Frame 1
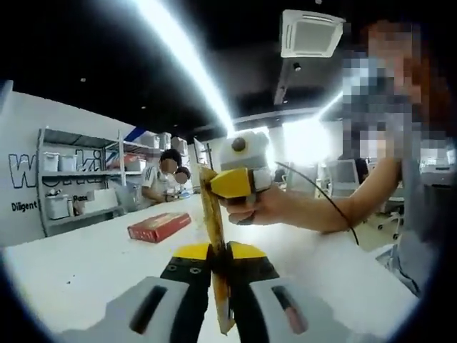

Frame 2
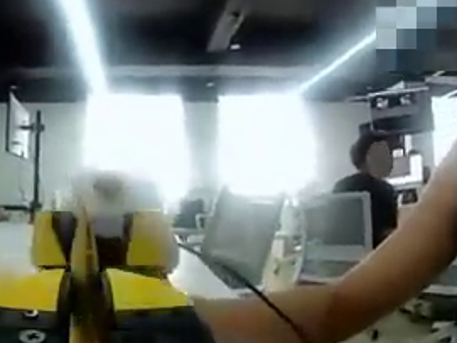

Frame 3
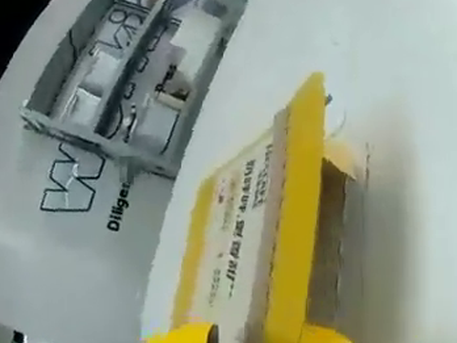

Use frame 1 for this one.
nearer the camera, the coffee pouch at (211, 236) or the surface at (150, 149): the coffee pouch at (211, 236)
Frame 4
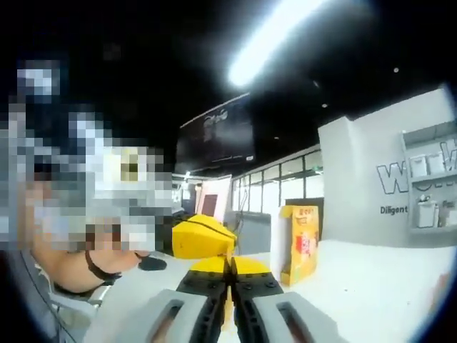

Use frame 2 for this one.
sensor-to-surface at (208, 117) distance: 5.2 m
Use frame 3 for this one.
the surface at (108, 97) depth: 1.8 m
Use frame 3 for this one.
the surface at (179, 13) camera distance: 2.6 m
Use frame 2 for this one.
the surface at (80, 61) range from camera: 4.1 m
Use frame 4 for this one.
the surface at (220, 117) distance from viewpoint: 0.7 m
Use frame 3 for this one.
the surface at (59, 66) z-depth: 1.8 m
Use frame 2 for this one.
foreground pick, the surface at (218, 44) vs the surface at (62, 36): the surface at (62, 36)
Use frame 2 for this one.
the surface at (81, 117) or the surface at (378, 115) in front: the surface at (378, 115)
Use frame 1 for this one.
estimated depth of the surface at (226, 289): 0.1 m
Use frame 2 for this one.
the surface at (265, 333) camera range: 0.4 m
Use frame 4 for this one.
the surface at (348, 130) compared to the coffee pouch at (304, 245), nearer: the coffee pouch at (304, 245)
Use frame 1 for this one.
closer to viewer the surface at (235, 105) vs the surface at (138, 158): the surface at (138, 158)
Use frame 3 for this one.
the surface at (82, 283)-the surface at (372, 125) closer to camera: the surface at (372, 125)
